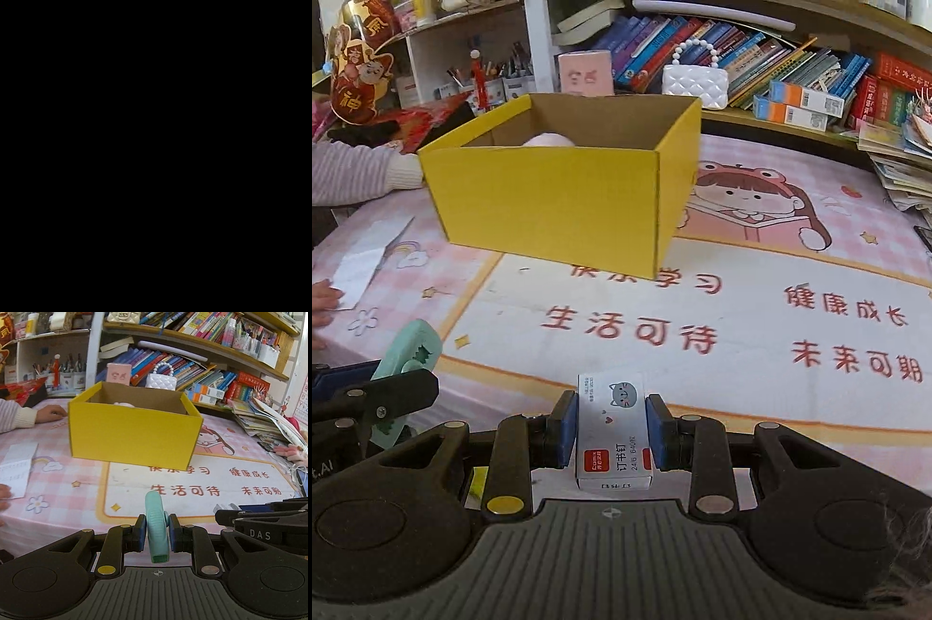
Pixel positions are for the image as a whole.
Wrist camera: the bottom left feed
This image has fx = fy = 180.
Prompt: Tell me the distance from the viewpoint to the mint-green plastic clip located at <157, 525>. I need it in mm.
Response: 121

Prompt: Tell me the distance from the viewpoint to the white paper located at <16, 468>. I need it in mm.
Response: 275

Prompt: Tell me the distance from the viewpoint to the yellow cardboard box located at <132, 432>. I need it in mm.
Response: 308

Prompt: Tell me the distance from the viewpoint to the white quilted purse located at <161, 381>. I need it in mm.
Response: 675

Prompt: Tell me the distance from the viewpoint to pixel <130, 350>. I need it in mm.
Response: 644

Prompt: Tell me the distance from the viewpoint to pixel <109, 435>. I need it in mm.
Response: 311

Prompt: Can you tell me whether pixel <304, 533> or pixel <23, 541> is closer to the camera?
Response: pixel <304, 533>

